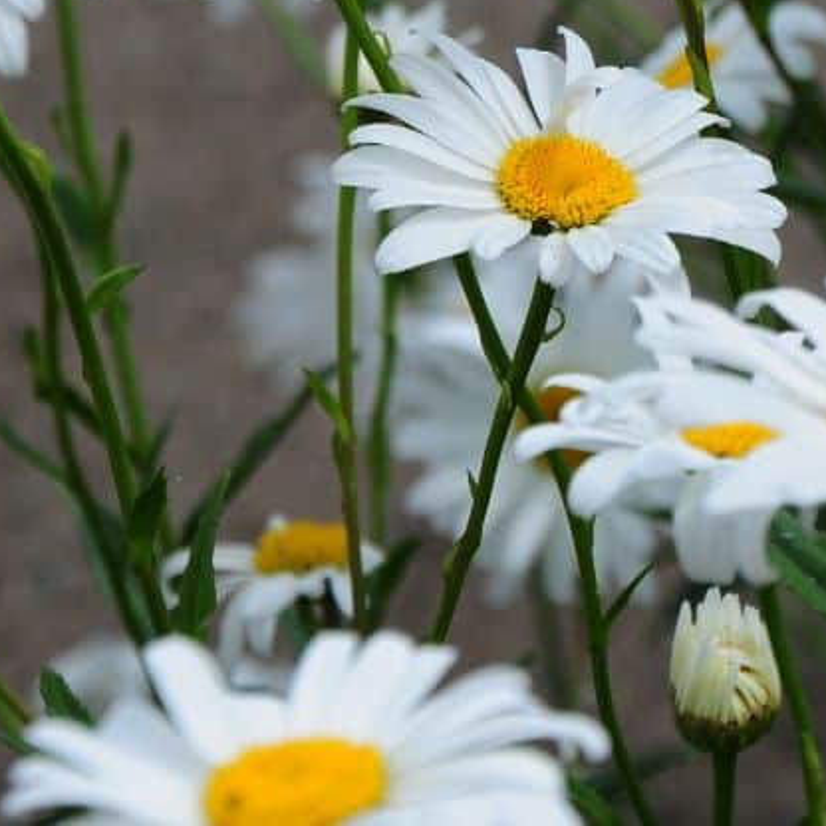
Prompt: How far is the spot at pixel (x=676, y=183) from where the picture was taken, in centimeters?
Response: 53.8 cm from the camera.

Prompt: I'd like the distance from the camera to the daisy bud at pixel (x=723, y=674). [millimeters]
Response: Close to 525 mm.

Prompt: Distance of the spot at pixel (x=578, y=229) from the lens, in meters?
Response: I'd say 0.531 m.

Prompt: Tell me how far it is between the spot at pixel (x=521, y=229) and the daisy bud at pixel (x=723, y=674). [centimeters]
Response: Estimated: 6.3 cm.

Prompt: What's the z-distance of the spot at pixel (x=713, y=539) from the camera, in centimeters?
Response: Somewhere near 46.7 cm.

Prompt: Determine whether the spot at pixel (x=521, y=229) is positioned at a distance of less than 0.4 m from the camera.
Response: nope

